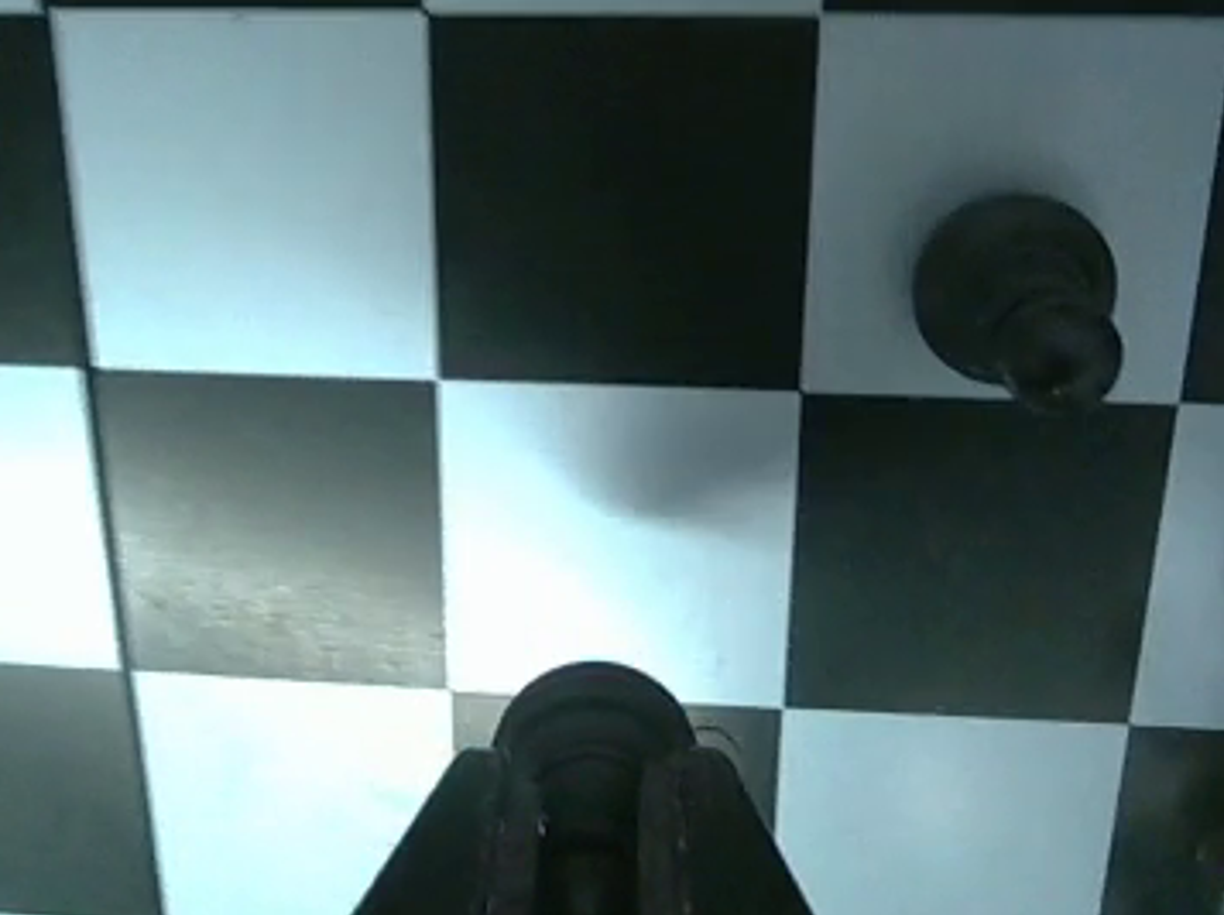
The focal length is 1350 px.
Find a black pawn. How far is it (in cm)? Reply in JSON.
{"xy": [1016, 282], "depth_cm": 9.8}
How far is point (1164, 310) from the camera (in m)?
0.110
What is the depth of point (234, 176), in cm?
11.5
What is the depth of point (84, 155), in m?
0.115
